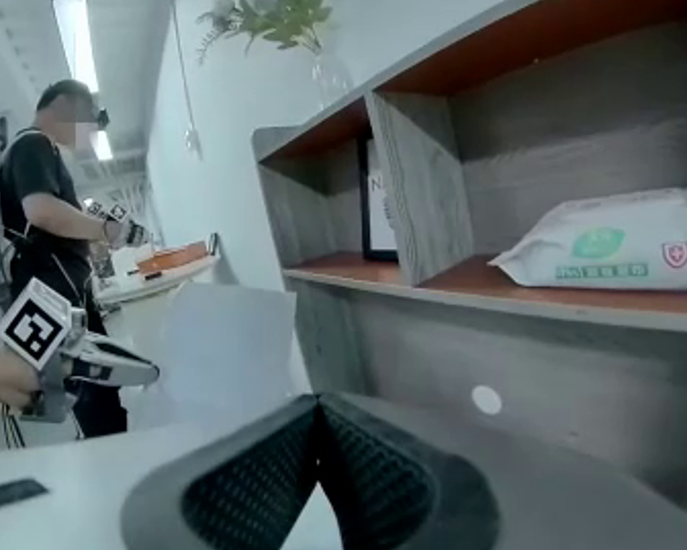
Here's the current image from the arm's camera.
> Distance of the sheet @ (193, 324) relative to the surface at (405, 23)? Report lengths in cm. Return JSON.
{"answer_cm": 49.9}
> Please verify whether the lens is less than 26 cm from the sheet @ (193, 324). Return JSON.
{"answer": false}
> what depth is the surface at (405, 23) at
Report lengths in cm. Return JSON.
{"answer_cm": 33.8}
